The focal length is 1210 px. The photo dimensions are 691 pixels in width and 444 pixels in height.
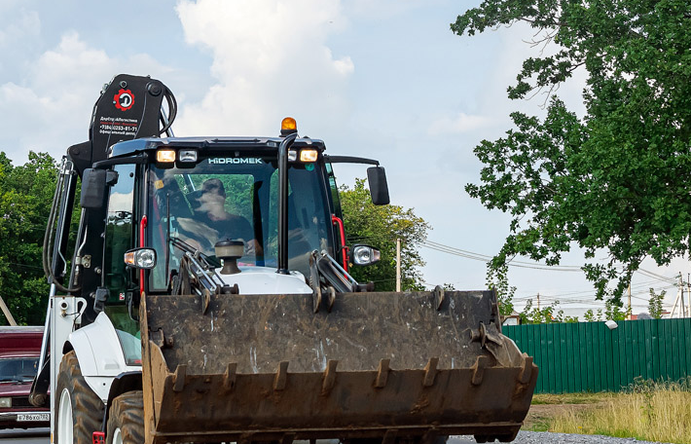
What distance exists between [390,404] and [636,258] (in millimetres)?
19343

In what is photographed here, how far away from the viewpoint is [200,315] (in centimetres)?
793

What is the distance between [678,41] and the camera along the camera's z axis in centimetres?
2521

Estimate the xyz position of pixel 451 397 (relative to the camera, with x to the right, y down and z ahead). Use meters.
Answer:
(0.71, 1.18, 8.13)

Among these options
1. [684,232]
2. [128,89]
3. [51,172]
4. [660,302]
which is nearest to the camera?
[128,89]

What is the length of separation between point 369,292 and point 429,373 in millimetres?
837

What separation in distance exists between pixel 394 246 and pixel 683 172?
4678 cm

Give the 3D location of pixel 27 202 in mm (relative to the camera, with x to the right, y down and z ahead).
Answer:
(-18628, -1173, 70644)

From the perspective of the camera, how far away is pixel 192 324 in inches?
311

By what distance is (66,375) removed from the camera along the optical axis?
1040 cm

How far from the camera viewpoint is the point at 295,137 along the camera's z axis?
992 cm

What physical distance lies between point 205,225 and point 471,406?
2678 mm

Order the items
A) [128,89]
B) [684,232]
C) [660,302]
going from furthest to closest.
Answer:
[660,302] > [684,232] > [128,89]

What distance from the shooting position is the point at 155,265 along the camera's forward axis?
945 centimetres

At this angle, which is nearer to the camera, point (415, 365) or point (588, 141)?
point (415, 365)

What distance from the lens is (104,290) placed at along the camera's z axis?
10033 mm

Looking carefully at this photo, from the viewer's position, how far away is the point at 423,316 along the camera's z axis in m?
8.40

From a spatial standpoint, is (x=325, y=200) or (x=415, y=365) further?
(x=325, y=200)

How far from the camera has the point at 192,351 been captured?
7.80m

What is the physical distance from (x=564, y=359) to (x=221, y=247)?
29.6 m

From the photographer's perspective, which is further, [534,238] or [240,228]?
[534,238]

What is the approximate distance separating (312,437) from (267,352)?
66 centimetres

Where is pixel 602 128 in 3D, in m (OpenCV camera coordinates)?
(5.34, -1.94, 25.41)
